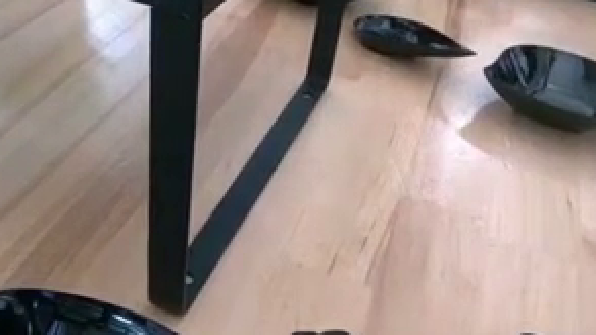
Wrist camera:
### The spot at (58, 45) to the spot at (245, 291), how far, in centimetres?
About 22.9 cm, straight-line.

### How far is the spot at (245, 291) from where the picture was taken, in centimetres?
Looks like 27.5 cm.

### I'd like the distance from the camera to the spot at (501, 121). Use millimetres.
Looks like 427 mm.

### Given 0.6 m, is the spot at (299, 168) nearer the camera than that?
yep

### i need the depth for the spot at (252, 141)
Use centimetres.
It's roughly 36.4 cm from the lens.

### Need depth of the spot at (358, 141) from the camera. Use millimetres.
Close to 381 mm.

